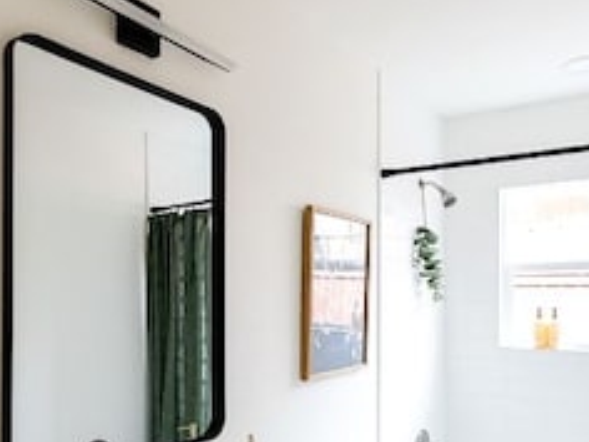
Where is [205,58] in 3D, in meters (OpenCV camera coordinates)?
(-0.23, -0.40, 1.57)

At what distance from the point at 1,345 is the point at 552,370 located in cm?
242

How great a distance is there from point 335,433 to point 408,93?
5.04ft

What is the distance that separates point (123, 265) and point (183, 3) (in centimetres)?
70

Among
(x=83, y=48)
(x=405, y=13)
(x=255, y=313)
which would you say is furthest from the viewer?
(x=405, y=13)

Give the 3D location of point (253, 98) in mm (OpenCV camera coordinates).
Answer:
(-121, -338, 1787)

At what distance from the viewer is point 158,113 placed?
57.3 inches

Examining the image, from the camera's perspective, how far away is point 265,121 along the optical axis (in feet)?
6.00

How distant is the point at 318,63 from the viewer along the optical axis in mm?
2124

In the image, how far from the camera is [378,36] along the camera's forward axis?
7.27ft

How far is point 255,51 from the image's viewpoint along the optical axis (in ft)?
5.98

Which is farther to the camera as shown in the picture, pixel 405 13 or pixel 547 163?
pixel 547 163

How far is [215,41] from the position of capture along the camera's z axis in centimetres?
168

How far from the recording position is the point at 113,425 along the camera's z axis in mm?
1258

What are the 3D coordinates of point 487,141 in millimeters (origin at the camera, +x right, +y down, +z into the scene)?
(961, -365, 3013)

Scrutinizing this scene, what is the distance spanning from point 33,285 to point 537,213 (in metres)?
2.45

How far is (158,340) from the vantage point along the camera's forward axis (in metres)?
1.39

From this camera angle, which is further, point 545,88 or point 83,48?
point 545,88

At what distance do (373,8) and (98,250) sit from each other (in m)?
1.25

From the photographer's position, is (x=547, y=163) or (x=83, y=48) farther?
(x=547, y=163)

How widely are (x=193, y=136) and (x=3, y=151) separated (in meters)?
0.52

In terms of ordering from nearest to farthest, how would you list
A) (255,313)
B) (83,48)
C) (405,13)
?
(83,48) → (255,313) → (405,13)

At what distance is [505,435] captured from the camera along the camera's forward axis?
2.73 meters
